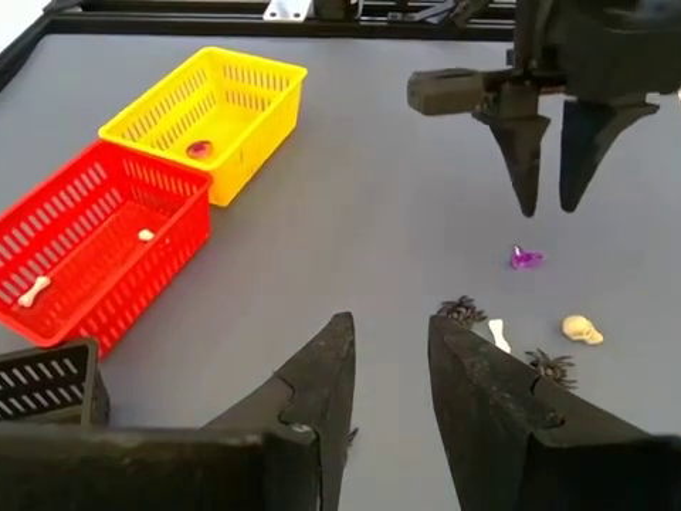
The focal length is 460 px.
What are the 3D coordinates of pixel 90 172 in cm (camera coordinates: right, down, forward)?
(-19.5, -6.5, 35.4)

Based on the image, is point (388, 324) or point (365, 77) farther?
point (365, 77)

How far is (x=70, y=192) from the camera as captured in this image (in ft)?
1.13

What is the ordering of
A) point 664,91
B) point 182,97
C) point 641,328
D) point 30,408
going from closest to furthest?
1. point 664,91
2. point 30,408
3. point 641,328
4. point 182,97

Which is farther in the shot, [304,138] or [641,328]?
[304,138]

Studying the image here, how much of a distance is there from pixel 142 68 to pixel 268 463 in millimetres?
582

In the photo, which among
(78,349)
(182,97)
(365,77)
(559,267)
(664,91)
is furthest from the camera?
(365,77)

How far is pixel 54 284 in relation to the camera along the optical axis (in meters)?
0.34

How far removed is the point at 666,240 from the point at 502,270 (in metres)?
0.13

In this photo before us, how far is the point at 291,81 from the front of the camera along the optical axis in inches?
16.54

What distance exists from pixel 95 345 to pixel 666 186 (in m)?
0.45

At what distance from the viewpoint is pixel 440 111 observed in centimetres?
26.3

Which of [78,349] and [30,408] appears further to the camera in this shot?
[30,408]

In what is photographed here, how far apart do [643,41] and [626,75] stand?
16 mm

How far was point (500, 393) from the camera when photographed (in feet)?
0.22

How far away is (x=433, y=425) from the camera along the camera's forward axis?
0.27 metres

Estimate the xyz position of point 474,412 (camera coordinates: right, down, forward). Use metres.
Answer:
(0.022, 0.025, 0.074)

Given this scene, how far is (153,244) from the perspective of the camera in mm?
294

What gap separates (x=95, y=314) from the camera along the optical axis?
270mm

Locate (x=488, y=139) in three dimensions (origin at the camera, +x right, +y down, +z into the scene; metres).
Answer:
(0.139, -0.108, 0.432)

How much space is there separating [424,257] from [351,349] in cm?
26.9

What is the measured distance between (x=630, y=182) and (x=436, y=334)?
0.38 meters

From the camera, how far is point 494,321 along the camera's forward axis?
1.015 ft
